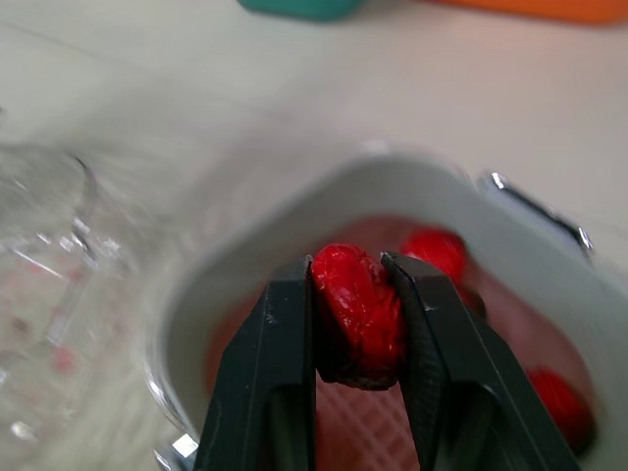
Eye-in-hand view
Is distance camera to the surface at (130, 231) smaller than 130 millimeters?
no
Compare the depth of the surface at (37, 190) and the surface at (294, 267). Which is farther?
surface at (37, 190)
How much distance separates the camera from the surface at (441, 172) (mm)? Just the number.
167
